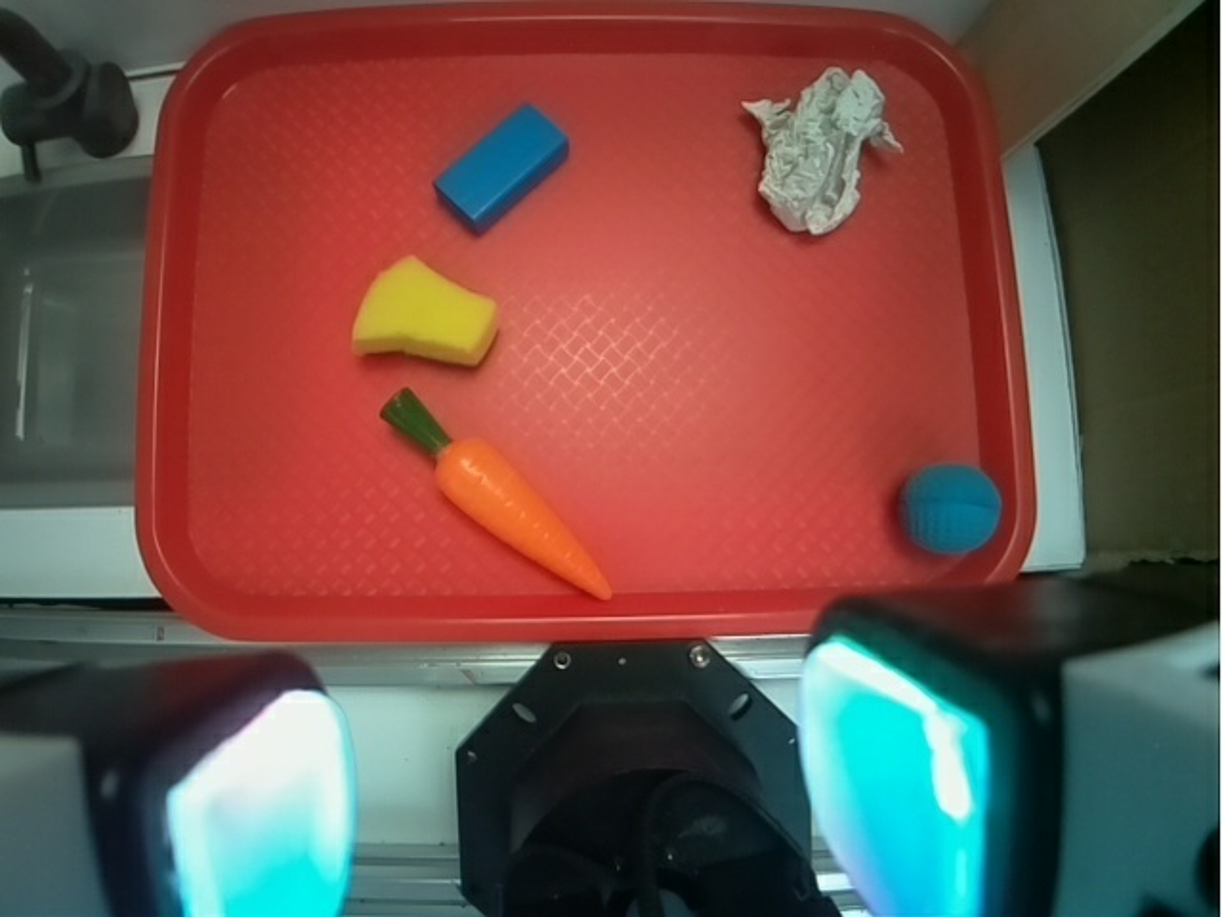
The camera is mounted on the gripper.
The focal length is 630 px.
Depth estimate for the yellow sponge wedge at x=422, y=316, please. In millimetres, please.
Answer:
266 mm
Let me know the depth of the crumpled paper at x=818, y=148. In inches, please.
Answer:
11.1 in
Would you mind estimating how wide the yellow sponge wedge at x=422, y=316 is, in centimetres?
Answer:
3.7 cm
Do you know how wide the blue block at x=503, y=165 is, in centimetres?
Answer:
3.3 cm
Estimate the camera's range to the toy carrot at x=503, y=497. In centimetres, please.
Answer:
26.4 cm
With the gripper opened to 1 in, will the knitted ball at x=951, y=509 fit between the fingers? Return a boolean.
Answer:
false
